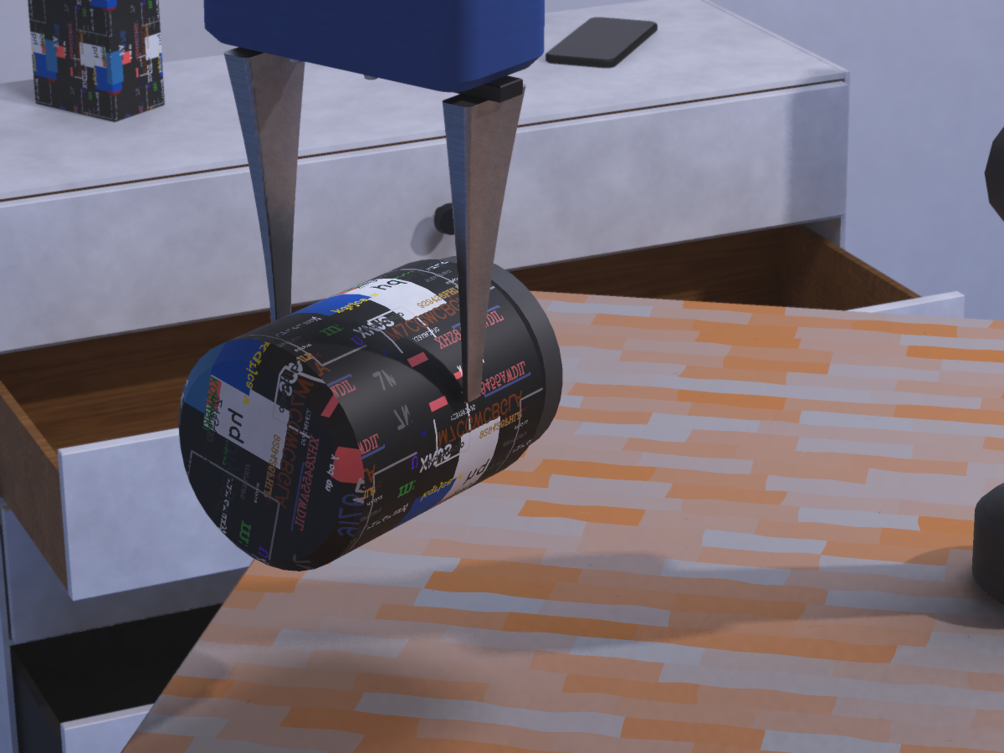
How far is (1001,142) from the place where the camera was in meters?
1.204

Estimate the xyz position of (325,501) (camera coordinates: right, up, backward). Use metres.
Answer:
(-0.062, -0.044, -1.057)

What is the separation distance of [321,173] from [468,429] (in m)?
1.427

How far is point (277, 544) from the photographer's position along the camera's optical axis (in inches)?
42.46

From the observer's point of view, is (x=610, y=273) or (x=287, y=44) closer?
(x=287, y=44)

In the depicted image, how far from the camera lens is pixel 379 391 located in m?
1.062

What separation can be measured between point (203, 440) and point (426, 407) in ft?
0.269

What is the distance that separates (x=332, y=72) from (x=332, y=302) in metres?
1.638

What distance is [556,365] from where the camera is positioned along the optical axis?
3.749ft

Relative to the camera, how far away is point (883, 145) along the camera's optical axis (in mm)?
3496

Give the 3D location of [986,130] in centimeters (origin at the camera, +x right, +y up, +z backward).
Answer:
(57.3, 29.0, -354.7)

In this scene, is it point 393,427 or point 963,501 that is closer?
point 393,427

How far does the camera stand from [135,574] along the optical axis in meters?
2.327

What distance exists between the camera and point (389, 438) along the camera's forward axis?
1.061m

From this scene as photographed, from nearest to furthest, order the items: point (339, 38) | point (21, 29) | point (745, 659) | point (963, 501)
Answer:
point (339, 38), point (745, 659), point (963, 501), point (21, 29)

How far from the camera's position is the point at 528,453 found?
1.394m

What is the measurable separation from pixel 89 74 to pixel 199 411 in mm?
1545
